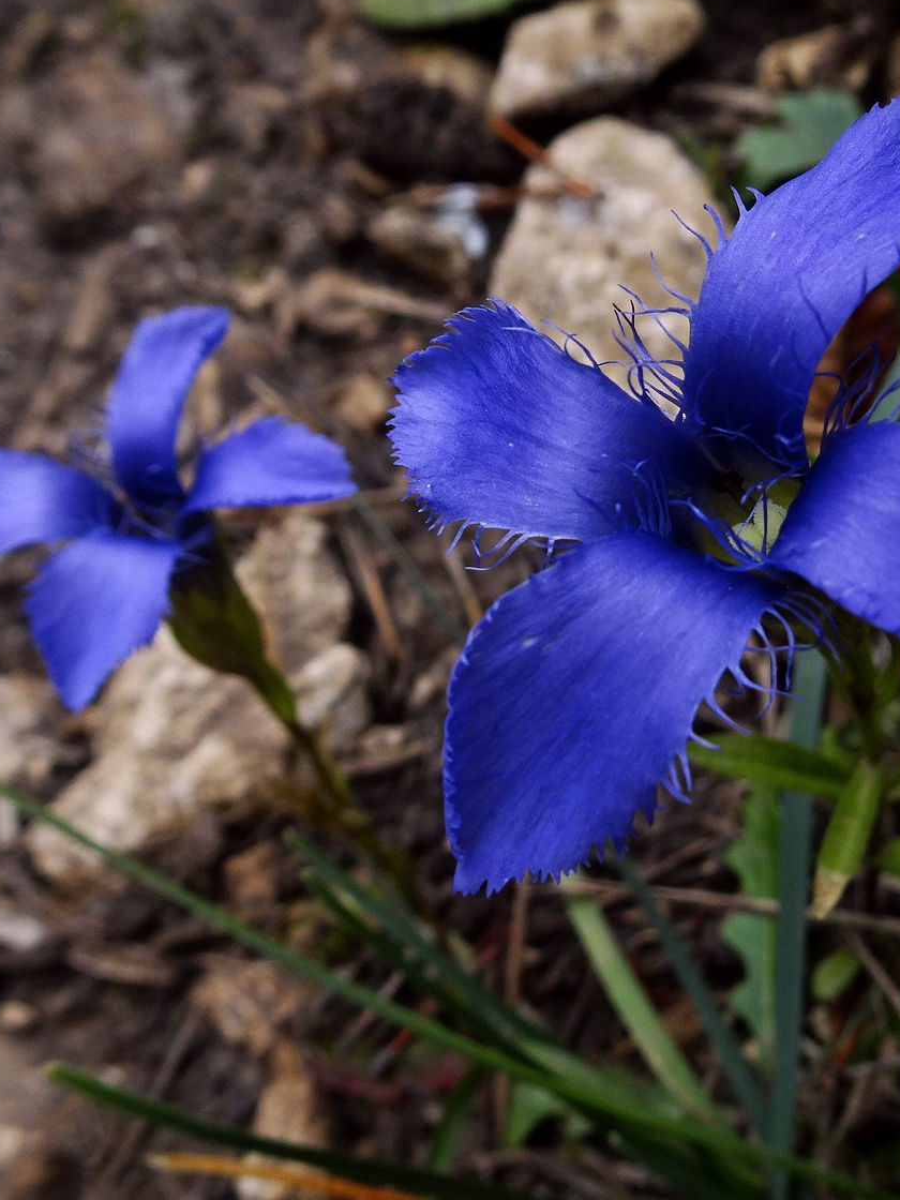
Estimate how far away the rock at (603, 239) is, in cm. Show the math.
Opposite edges: (665, 134), (588, 350)
Real size ≈ 4.7 cm
Size in the image = √((665 - 588)² + (350 - 134)²) = 229 px
Focal length ≈ 1190 px
Distance from the camera = focal length · real size / size in the image = 1190 · 4.7 / 229 = 24.4 cm
